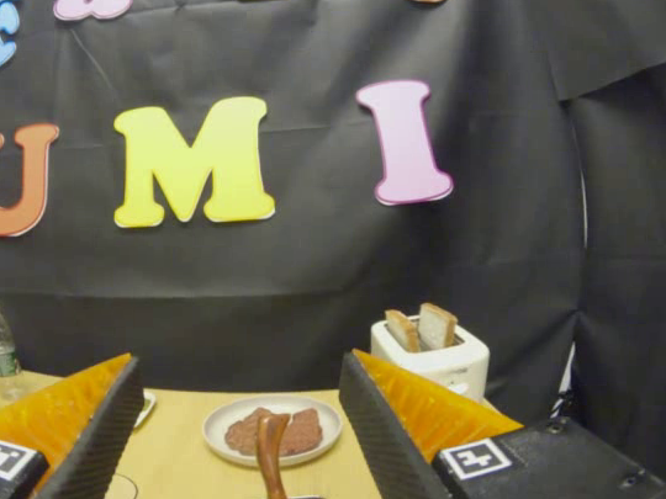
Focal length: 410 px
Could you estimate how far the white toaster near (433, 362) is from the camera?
47.0cm
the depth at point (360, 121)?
81.0cm
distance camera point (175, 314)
78.3cm
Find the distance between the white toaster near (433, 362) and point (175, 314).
55.3cm
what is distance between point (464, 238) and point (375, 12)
63.8cm
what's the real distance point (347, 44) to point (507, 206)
55.3cm
